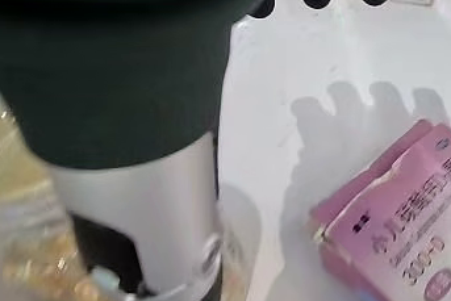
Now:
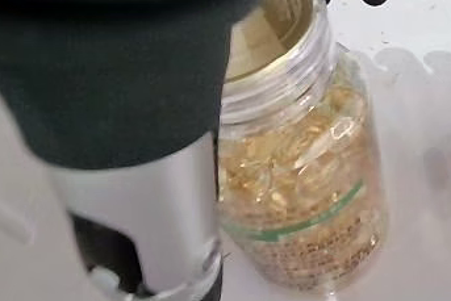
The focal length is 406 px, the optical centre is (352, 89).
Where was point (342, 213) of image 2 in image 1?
hidden
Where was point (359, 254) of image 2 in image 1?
out of view
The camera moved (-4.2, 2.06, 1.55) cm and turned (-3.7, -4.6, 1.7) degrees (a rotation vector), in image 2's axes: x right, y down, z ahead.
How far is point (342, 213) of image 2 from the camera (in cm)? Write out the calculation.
Same point in image 1: hidden, so can't triangulate
Depth by eye ≈ 12.3 cm
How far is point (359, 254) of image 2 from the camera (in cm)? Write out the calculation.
Same point in image 1: out of view, so can't triangulate
Depth by eye ≈ 14.1 cm
